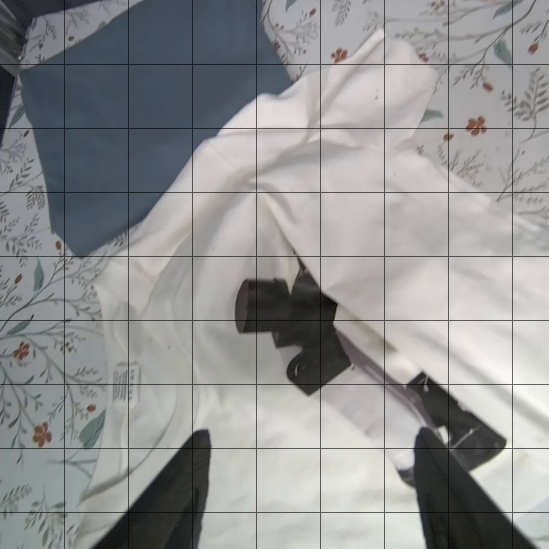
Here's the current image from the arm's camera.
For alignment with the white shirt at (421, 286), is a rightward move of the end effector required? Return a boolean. True
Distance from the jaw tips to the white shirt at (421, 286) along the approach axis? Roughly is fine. About 135 mm
